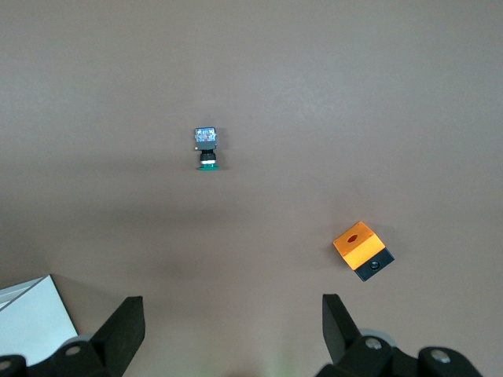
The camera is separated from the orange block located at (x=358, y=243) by 54.9 cm.
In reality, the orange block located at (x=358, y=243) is 7.1 cm wide.
